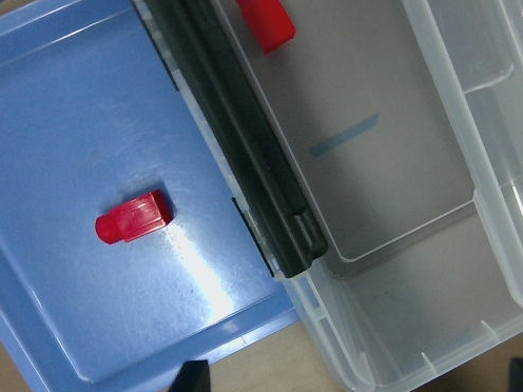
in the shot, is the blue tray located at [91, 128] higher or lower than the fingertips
higher

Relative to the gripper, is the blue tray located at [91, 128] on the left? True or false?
true

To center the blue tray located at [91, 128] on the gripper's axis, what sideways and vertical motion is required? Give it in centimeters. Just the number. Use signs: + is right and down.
-21.2, -8.2

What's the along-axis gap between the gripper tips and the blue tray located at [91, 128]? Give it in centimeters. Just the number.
26.7

